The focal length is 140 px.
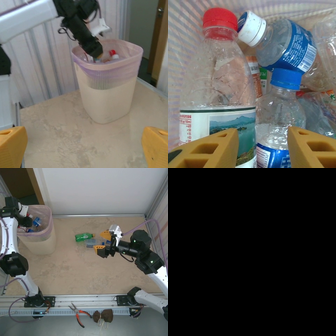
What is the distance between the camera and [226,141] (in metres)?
0.07

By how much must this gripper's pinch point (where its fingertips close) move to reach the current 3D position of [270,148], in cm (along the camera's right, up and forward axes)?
(1.0, -2.4, 2.8)

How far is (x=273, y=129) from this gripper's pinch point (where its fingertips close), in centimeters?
3.6

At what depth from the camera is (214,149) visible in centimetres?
7.4

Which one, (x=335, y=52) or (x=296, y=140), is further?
(x=335, y=52)

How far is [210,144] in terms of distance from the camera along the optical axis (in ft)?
0.24

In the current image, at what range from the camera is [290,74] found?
0.14 metres

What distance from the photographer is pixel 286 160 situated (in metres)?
0.12

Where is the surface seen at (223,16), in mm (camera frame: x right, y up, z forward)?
(-25, 60, 120)

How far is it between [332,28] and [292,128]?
11.5cm

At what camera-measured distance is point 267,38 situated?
0.469 feet

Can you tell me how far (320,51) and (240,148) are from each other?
0.13m

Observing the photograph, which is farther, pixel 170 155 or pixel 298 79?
pixel 298 79

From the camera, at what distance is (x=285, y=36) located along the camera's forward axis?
13.6 cm

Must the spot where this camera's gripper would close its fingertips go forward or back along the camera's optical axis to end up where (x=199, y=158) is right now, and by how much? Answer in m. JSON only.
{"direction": "back", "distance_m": 0.033}

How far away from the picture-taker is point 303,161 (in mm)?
59

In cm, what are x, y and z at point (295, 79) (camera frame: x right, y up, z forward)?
(4.5, 0.4, 13.6)

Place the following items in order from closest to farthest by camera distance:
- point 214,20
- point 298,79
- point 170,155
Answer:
point 170,155
point 214,20
point 298,79

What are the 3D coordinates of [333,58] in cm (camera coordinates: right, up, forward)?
(9.0, 2.8, 14.4)

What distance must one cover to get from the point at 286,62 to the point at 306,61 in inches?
0.93

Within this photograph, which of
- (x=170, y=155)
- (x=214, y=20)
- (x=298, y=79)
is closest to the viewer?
(x=170, y=155)

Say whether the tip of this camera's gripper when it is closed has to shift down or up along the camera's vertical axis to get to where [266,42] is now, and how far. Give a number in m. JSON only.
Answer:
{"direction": "up", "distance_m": 0.077}

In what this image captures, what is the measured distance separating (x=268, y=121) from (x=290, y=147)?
48 millimetres

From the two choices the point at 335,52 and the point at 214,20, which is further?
the point at 335,52

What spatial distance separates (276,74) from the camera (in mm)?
141

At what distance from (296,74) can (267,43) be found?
4.5 cm
